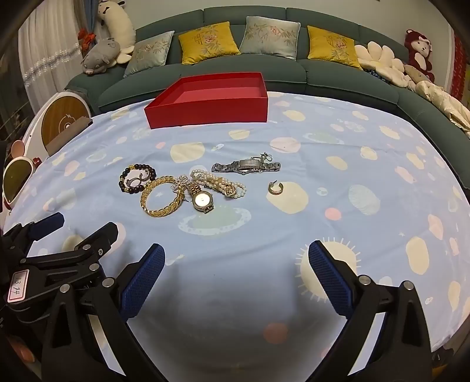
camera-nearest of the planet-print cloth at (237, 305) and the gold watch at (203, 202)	planet-print cloth
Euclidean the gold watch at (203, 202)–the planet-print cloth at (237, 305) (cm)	11
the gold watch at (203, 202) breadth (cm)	2
